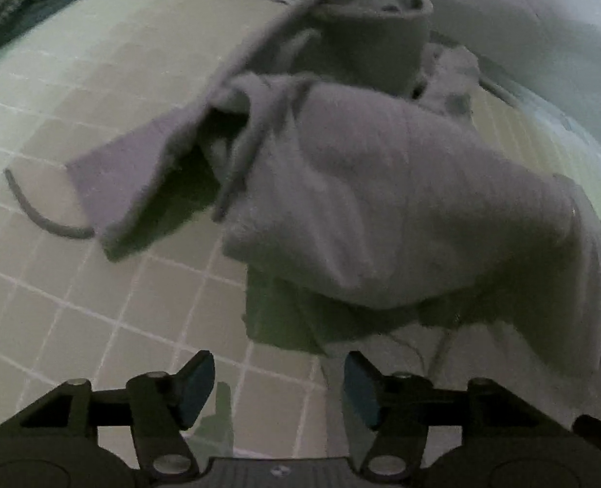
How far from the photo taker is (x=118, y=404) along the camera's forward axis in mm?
79

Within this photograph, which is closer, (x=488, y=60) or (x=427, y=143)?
(x=427, y=143)

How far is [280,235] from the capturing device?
16.6 centimetres

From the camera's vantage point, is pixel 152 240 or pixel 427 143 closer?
pixel 427 143

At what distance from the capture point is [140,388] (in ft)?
0.280

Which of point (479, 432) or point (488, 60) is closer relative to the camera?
point (479, 432)

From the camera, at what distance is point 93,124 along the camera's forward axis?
25.8 cm

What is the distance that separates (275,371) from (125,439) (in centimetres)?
9.5

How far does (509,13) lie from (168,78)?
0.466 meters

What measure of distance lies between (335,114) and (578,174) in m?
0.541

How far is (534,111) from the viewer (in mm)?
516

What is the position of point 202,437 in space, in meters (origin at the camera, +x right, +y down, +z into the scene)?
(-0.052, 0.103, 0.171)

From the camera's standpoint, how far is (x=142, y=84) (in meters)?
0.295

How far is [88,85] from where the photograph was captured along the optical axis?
0.280 metres

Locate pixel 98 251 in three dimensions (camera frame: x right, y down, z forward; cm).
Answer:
(-12.9, 0.2, 20.7)

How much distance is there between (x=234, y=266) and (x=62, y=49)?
0.336 m

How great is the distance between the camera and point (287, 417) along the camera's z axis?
0.620 feet

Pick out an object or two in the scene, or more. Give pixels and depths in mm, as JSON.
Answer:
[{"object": "crumpled grey hooded garment", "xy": [378, 191], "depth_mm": 173}, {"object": "loose drawstring", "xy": [33, 213], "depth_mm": 206}, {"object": "light green checked sheet", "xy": [36, 114], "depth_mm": 249}]
